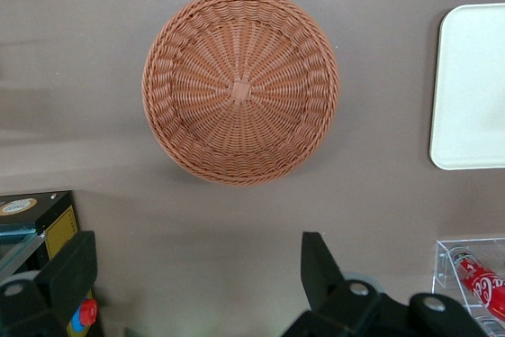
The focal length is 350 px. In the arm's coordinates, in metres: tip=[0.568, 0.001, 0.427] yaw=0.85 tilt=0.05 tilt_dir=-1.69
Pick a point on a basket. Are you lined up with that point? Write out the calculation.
Basket: at (240, 87)
Going straight down, the gripper lands at: (228, 108)
Gap right in the picture ~ 0.020 m
Gap up in the picture ~ 0.033 m
Picture right, in the arm's axes = (cos(yaw), sin(yaw)) = (cos(0.85), sin(0.85)) = (0.660, 0.751)
Picture up, in the arm's axes = (-sin(yaw), cos(yaw)) = (-0.751, 0.660)
Move = gap right * picture right + gap up * picture up = 0.020 * (0.660, 0.751) + 0.033 * (-0.751, 0.660) = (-0.012, 0.037) m
New position = tip + move = (0.568, 0.001) + (-0.012, 0.037) = (0.556, 0.038) m
Distance to move = sqrt((-0.012)**2 + 0.037**2) = 0.039 m
Lined up (within 0.02 m)? 0.039 >= 0.02, so no
